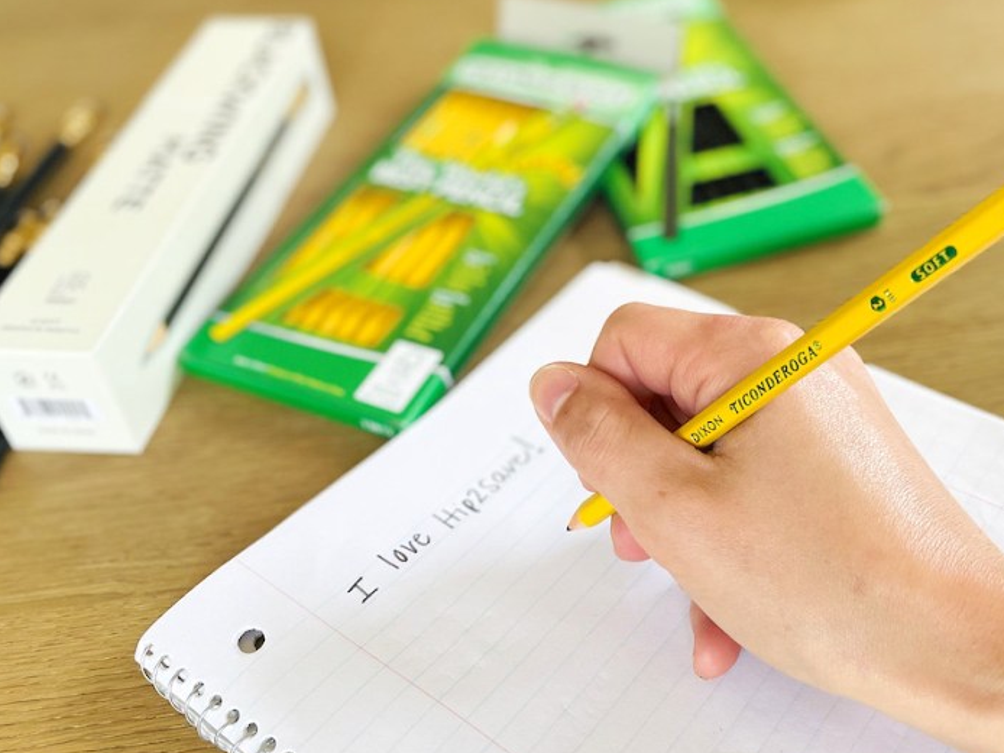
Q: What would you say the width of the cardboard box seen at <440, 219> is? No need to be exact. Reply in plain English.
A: 7 cm
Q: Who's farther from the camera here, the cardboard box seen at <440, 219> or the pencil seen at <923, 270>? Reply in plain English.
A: It's the cardboard box.
